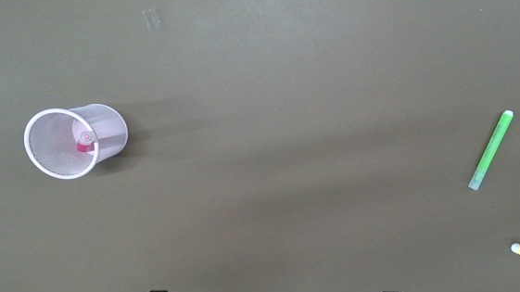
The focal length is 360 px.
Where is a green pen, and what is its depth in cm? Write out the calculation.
Location: (505, 120)
Edge pixels: (472, 188), (509, 111)
Apparent span = sqrt((509 - 472)**2 + (188 - 111)**2) = 85 px
True span ~ 13.0 cm
Depth = focal length * true span / apparent span = 360 * 13.0 / 85 = 55.1 cm
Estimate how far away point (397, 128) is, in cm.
54.8
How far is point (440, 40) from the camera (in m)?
0.517
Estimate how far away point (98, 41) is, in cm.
50.6
